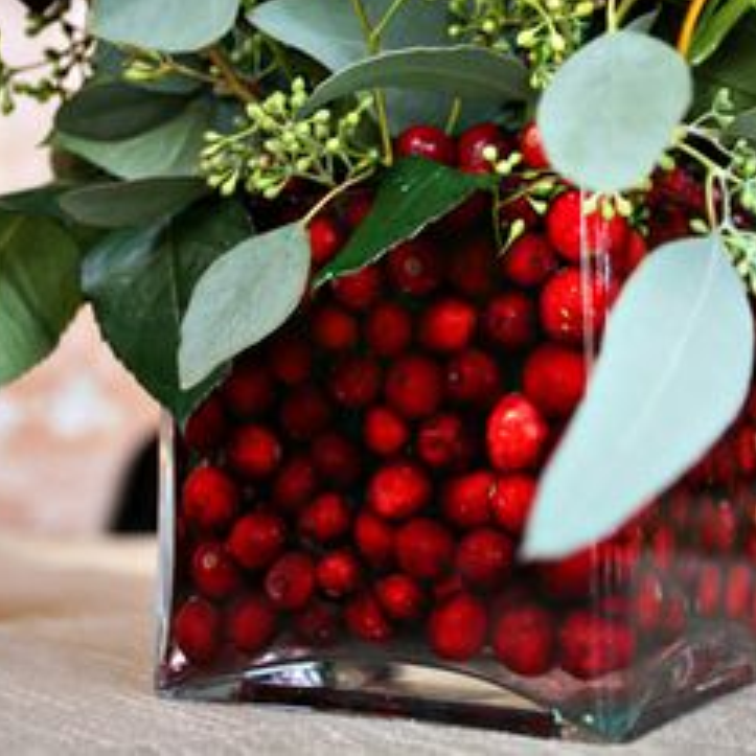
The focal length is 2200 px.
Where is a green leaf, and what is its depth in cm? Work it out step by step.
Pixel: (647, 396)
Edge pixels: (556, 556), (726, 252)
Span in the image = √((726 - 556)² + (556 - 252)²) = 348 px
Real span ≈ 7.1 cm
Depth = focal length × real span / span in the image = 2200 × 7.1 / 348 = 44.9 cm
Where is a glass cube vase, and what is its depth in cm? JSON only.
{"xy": [440, 497], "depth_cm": 54.1}
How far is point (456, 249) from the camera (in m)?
0.544
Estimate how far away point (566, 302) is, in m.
0.521
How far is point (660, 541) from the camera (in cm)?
53.7
